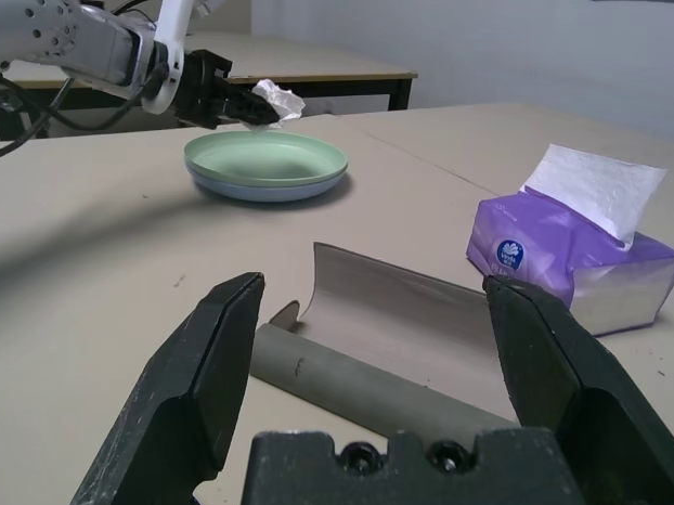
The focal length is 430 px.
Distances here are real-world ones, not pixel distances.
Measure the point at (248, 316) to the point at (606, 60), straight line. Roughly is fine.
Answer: 1.46 meters.
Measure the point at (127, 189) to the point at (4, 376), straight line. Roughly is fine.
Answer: 0.26 meters.
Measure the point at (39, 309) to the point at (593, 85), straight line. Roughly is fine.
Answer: 1.45 meters.
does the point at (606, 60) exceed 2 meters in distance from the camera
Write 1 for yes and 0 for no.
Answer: 0
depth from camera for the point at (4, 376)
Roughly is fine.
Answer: 0.23 meters.
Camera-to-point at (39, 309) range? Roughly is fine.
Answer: 0.28 meters.
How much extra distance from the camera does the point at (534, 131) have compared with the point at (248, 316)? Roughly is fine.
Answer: 0.76 meters.
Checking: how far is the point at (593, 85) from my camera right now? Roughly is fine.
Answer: 1.24 meters.
